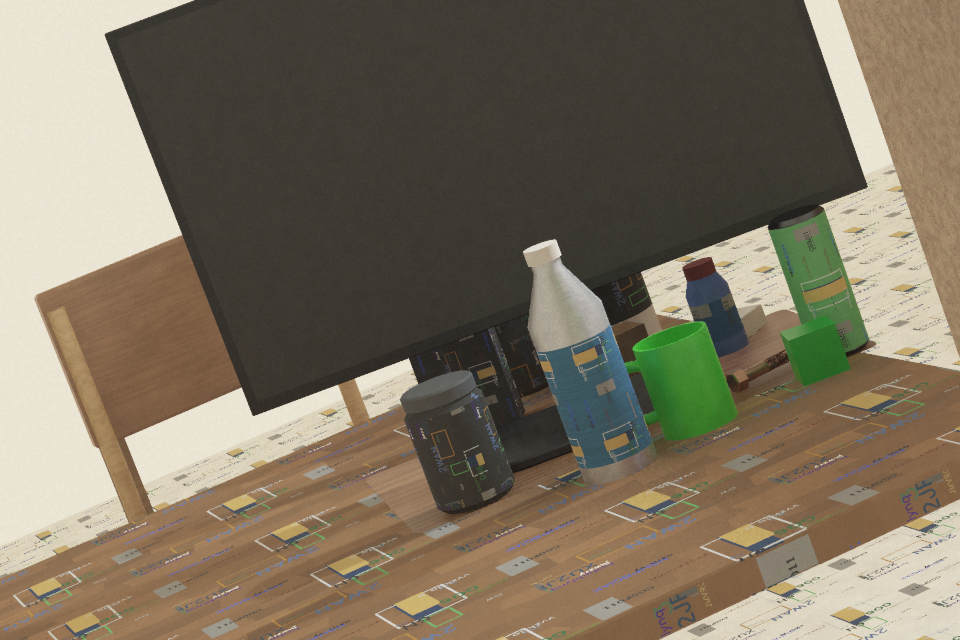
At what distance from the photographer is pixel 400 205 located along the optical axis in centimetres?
265.8

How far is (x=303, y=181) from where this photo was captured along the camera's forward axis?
104.28 inches

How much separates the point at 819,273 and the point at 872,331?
3.460 m

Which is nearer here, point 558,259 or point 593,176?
point 558,259

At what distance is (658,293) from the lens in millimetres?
7185

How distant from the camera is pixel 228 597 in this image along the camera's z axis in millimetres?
2564

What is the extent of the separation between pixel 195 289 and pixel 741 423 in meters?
2.048

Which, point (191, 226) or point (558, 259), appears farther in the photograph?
point (191, 226)

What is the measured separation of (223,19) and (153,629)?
548 mm

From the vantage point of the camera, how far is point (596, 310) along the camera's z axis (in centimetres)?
246.0

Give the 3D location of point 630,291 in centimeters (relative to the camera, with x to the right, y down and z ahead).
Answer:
(15.0, -2.8, 290.3)

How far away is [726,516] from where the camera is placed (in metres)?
2.249

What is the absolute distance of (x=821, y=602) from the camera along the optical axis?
4.441m

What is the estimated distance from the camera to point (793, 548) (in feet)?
7.020

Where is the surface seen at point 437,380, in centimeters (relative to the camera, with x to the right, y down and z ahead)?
(-3.7, 5.3, 257.3)

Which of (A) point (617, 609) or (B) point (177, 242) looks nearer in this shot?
(A) point (617, 609)

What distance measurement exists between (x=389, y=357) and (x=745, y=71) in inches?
16.44
